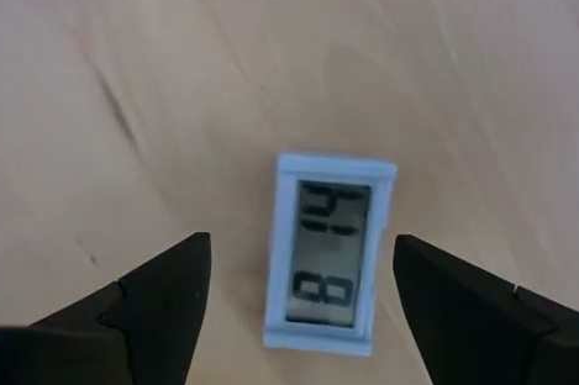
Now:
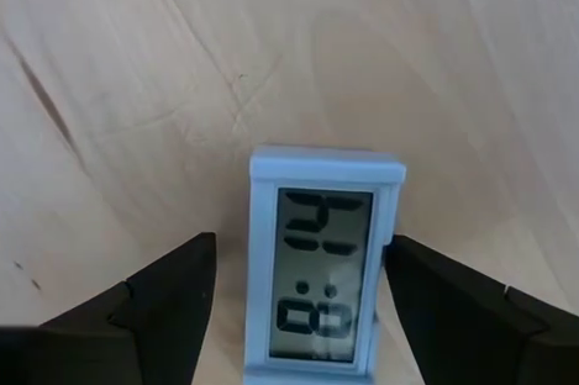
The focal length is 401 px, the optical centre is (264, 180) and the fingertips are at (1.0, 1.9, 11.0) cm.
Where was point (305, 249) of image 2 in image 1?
[317, 230]
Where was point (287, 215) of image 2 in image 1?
[303, 202]
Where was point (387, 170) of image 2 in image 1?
[382, 168]
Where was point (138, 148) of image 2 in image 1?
[187, 148]
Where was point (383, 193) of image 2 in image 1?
[379, 186]
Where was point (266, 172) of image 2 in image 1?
[288, 167]
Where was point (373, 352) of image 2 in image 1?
[370, 319]
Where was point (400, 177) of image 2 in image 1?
[392, 173]
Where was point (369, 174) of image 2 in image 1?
[368, 171]
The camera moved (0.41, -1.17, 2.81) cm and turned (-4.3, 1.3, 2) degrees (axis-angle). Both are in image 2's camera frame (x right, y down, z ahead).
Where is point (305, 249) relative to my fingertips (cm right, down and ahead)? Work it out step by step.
Match in image 1: (317, 230)
Lens distortion: small
Corrected for the turn = (317, 230) rotated by (4.3, -1.3, -2) degrees = (309, 198)
Disparity in y = 198 - 249 = -51 px
Pixels from centre = 198 - 180 = 18 px
Depth = (focal length · move down - pixels from centre · move ahead) / disparity = (401 · (-1.17) - 18 · 2.81) / (-51) = (-469.17 - 50.58) / (-51) = -519.75 / (-51) = 10.2 cm
Right of the camera = (x - centre x) · depth / focal length = (305 - 264) · 10.2 / 401 = 1.0 cm
Down from the camera = (y - centre y) · depth / focal length = (249 - 180) · 10.2 / 401 = 1.8 cm
From the fingertips = (right, down, depth) - fingertips = (1.0, 1.8, 10.2) - (1.0, 1.9, 11.0) = (0.0, -0.1, -0.8) cm
Between the fingers? yes
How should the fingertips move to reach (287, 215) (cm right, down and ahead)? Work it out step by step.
Match in image 1: (303, 202)
Lens distortion: small
Corrected for the turn = (303, 202) rotated by (4.3, -1.3, -2) degrees = (294, 171)
Disparity in y = 171 - 215 = -44 px
Pixels from centre = 171 - 180 = -9 px
Depth = (focal length · move down - pixels from centre · move ahead) / disparity = (401 · (-1.17) - (-9) · 2.81) / (-44) = (-469.17 - (-25.29)) / (-44) = -443.88 / (-44) = 10.1 cm
Right of the camera = (x - centre x) · depth / focal length = (287 - 264) · 10.1 / 401 = 0.6 cm
Down from the camera = (y - centre y) · depth / focal length = (215 - 180) · 10.1 / 401 = 0.9 cm
From the fingertips = (right, down, depth) - fingertips = (0.6, 0.9, 10.1) - (1.0, 1.9, 11.0) = (-0.4, -1.0, -0.9) cm
Between the fingers? maybe
